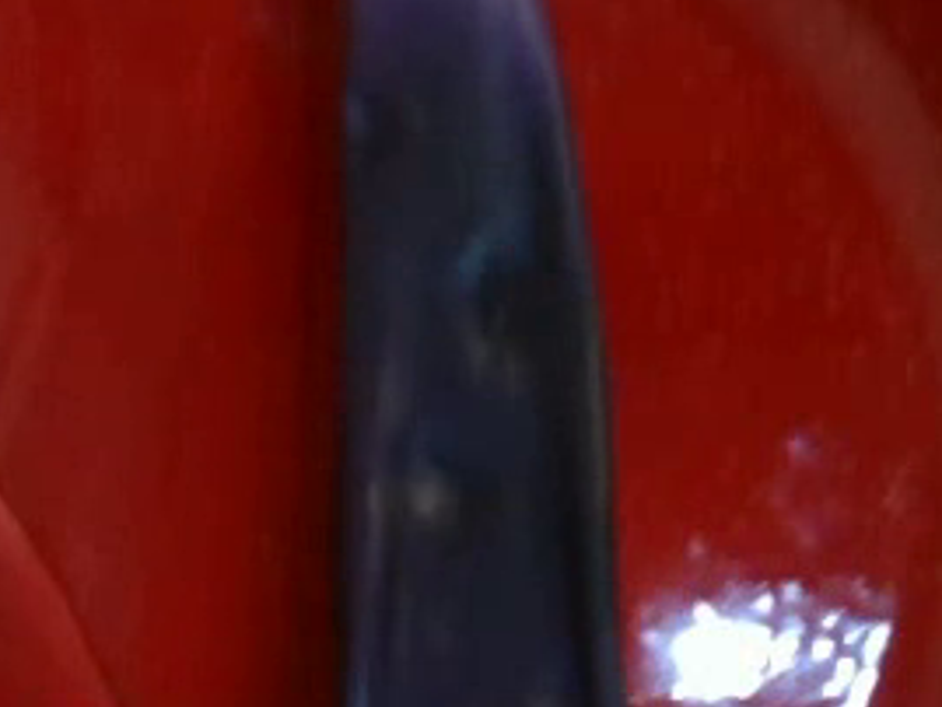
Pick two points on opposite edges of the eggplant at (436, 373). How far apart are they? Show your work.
Physical size ~ 3.2 cm
Opposite edges: (343, 375), (602, 371)
Size in pixels = sqrt((602 - 343)**2 + (375 - 371)**2) = 259 px
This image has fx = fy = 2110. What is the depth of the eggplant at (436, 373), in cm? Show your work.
Distance from the camera = focal length * physical size / size in pixels = 2110 * 3.2 / 259 = 26.1 cm
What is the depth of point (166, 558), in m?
0.292
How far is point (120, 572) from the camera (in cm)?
29.3
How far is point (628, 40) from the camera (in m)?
0.297
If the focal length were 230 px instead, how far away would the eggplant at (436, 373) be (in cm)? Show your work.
Distance from the camera = focal length * physical size / size in pixels = 230 * 3.2 / 259 = 2.8 cm
